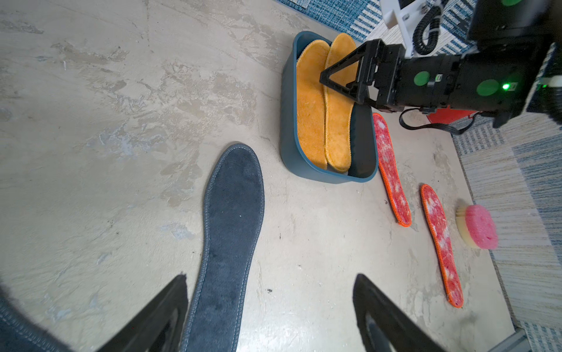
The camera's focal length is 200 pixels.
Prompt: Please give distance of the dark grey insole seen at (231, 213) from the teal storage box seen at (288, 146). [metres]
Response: 0.120 metres

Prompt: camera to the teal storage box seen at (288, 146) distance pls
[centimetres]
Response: 28.9 centimetres

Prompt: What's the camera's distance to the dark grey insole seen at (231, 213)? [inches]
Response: 10.1 inches

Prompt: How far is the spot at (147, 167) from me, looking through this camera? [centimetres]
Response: 23.5 centimetres

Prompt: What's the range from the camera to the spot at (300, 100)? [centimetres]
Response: 35.0 centimetres

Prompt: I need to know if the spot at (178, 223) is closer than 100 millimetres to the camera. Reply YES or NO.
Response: NO

